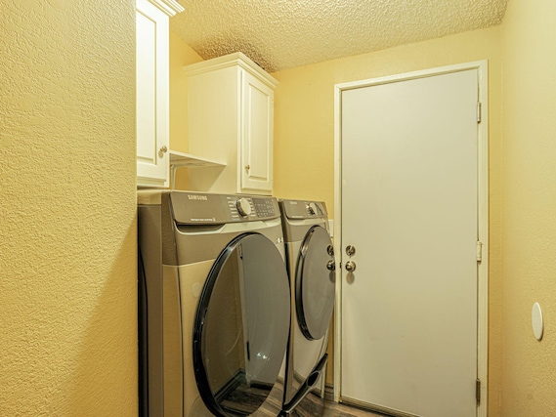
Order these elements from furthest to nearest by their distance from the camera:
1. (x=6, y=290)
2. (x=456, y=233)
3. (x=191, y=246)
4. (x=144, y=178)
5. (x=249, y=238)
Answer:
(x=456, y=233), (x=144, y=178), (x=249, y=238), (x=191, y=246), (x=6, y=290)

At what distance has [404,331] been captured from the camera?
2.14 meters

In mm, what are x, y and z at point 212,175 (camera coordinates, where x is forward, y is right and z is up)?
(2116, -429, 217)

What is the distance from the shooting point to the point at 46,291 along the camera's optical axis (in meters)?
0.61

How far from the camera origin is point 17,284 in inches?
22.1

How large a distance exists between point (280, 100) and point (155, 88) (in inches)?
50.0

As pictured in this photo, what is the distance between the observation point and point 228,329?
0.93 metres

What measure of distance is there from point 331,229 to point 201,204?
1.54 meters

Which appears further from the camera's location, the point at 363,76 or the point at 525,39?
the point at 363,76

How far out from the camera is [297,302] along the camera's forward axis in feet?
4.76

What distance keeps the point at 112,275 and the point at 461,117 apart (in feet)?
6.90

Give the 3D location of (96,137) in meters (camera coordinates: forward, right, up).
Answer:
(0.72, -0.41, 0.16)

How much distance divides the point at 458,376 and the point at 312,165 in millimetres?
1636

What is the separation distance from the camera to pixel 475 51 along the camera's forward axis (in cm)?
203

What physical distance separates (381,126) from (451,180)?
558mm

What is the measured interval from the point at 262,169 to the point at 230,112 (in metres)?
0.47

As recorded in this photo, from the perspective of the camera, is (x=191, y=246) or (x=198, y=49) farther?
(x=198, y=49)

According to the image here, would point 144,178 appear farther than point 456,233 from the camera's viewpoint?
No

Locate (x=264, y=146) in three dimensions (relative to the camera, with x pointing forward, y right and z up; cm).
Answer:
(237, -10, 45)

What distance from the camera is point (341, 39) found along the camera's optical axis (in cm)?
211

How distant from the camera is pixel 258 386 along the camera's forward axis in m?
1.06

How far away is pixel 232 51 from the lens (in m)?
2.26

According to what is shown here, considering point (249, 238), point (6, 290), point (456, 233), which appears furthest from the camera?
point (456, 233)
